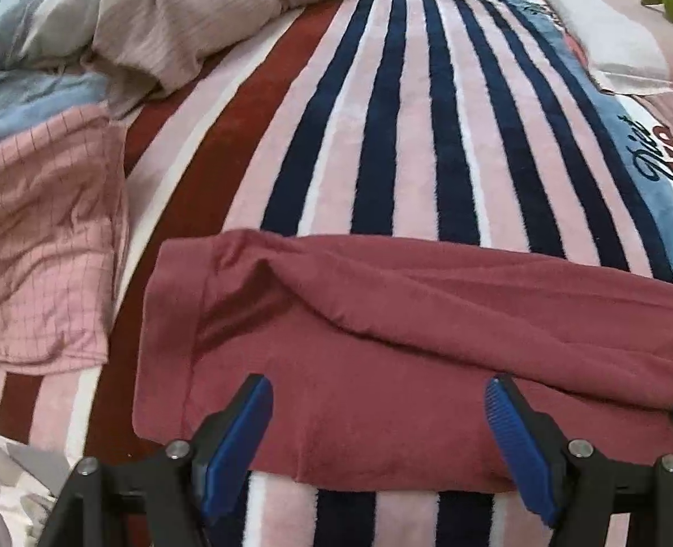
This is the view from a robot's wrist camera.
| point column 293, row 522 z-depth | 0.15 meters |
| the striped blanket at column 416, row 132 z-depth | 0.32 meters |
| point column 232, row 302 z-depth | 0.20 meters |
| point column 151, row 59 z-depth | 0.35 meters |
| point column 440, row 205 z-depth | 0.26 meters |
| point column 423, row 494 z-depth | 0.16 meters |
